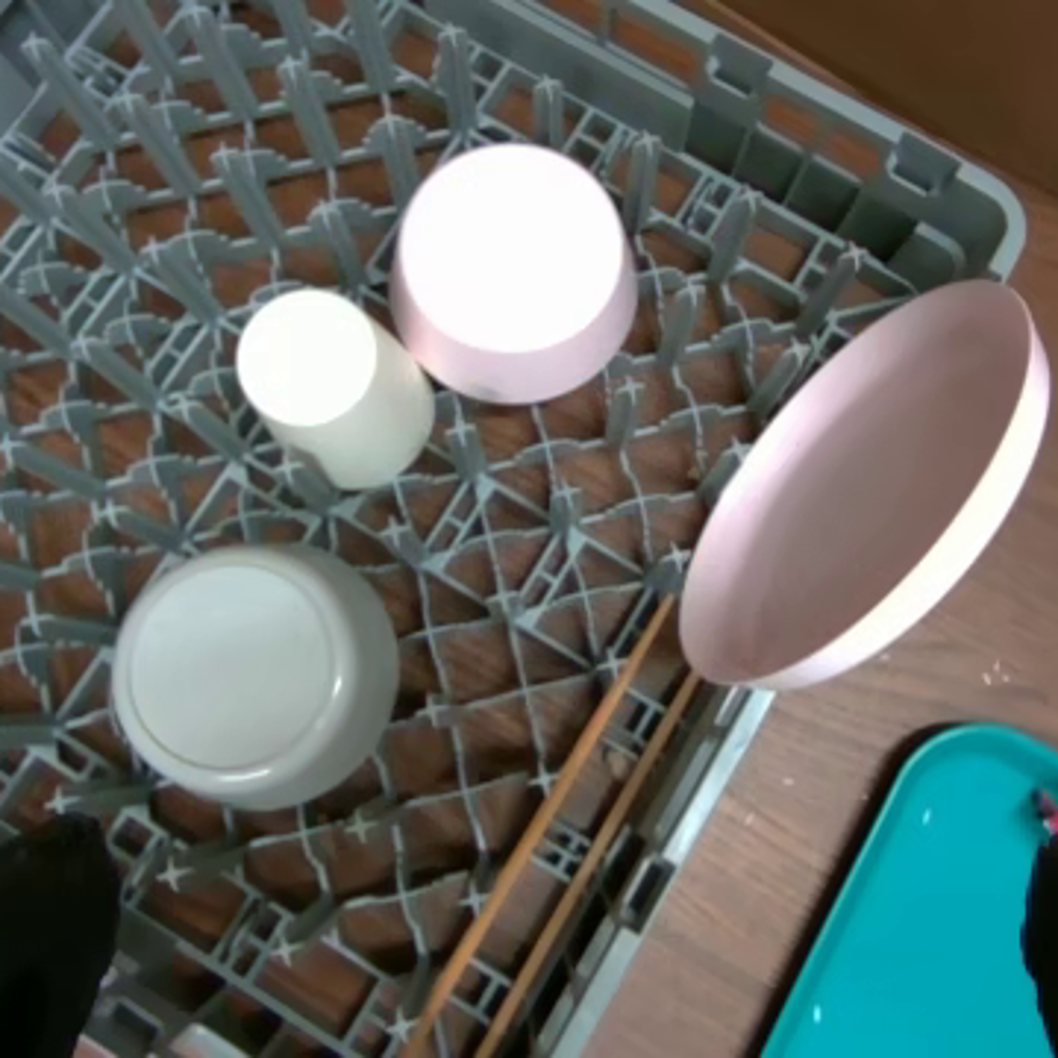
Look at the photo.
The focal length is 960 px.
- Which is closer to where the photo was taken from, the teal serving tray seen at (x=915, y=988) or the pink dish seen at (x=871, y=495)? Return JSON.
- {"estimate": "pink dish"}
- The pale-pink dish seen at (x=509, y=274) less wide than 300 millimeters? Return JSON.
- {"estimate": true}
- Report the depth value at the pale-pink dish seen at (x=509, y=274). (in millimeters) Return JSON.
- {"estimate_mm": 413}
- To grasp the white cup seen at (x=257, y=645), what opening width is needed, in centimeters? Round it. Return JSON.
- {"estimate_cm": 11}
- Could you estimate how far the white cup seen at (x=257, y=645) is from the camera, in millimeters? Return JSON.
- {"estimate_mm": 378}
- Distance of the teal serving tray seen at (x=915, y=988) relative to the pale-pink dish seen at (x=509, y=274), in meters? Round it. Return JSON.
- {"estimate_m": 0.38}
